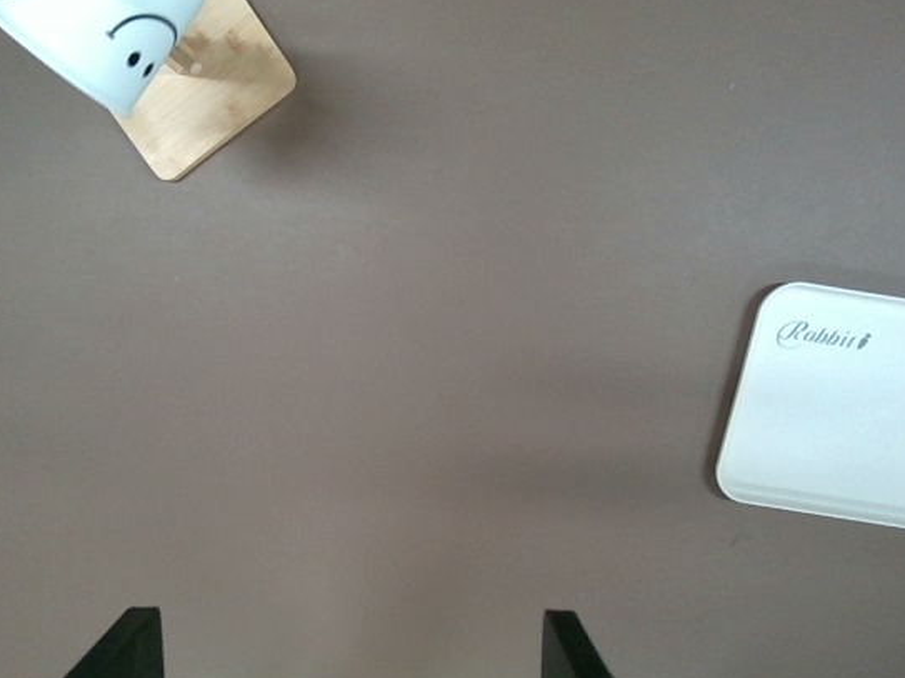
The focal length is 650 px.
Input: Is 20 centimeters more than the distance from the fingertips to the cup located at (104,44)? (Y/N)
Output: N.
